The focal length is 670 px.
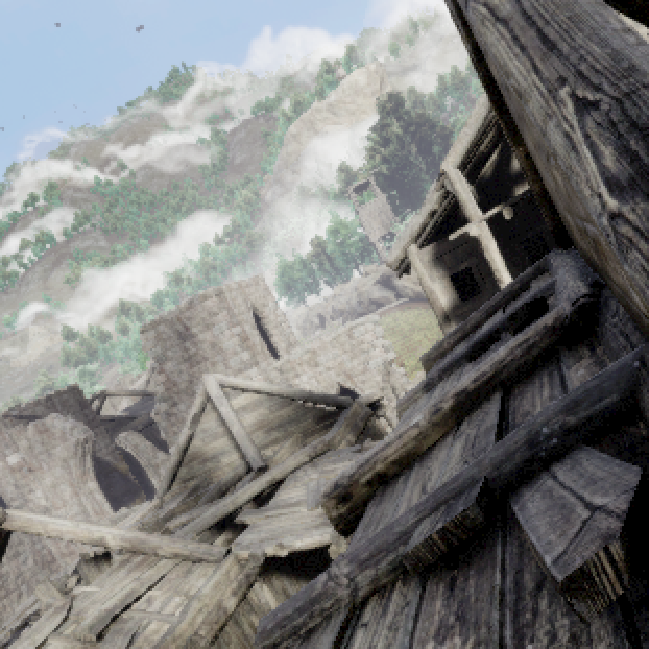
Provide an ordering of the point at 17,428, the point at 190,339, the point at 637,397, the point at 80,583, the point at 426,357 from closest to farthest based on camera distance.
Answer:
1. the point at 637,397
2. the point at 426,357
3. the point at 80,583
4. the point at 190,339
5. the point at 17,428

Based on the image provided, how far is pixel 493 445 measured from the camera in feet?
11.2

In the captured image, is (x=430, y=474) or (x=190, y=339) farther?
(x=190, y=339)

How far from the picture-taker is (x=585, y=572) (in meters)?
1.49

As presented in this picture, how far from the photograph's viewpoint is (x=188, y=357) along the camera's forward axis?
33.8 meters

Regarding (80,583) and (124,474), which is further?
(124,474)

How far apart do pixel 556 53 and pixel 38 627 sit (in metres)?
14.1

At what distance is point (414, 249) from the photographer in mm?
20435

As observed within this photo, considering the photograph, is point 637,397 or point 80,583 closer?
point 637,397

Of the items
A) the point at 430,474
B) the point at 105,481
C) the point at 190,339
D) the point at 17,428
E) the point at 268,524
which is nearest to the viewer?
the point at 430,474

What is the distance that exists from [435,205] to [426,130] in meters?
54.0

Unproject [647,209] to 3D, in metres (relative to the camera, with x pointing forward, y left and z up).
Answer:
(1.40, -0.73, 0.26)

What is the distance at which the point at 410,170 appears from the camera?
243 ft

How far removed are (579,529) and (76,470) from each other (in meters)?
37.7

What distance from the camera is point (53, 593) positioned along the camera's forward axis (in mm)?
17402

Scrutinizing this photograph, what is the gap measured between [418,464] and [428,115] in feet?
229

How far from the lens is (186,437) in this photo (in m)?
25.7

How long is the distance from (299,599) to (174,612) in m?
11.2

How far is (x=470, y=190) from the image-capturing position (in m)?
18.0

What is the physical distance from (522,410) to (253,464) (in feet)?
60.3

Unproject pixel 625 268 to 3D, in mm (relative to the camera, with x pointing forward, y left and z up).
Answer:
(1522, -736, 140)

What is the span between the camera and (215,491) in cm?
2224

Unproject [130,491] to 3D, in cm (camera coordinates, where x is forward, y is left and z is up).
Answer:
(4186, 1068, -961)
